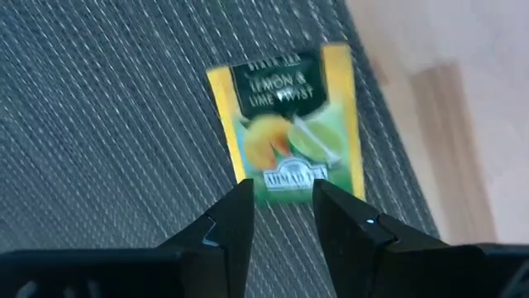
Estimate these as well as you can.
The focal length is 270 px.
up/down in my cam frame to face the yellow-green tea sachet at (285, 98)

Up.

Would the yellow-green tea sachet remain out ahead of the end effector after it moves 2 inches forward? (Y/N)

N.

